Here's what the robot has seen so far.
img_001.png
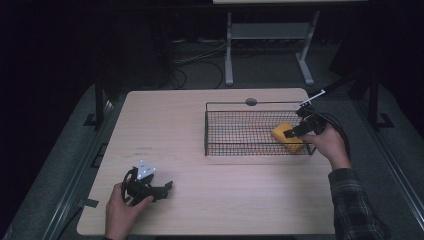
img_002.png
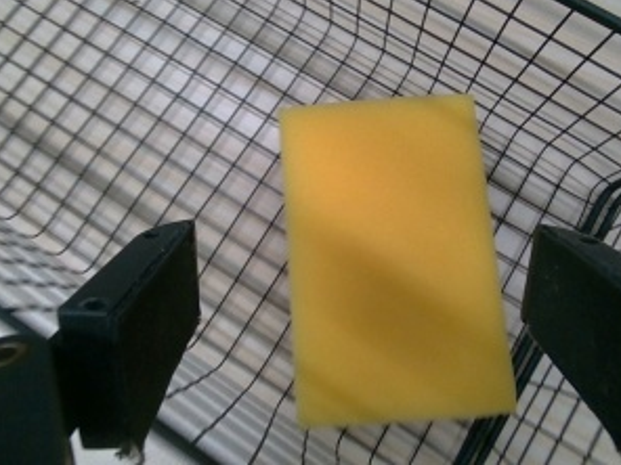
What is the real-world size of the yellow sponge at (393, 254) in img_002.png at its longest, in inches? 4.2 inches.
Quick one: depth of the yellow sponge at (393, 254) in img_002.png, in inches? 5.9 inches.
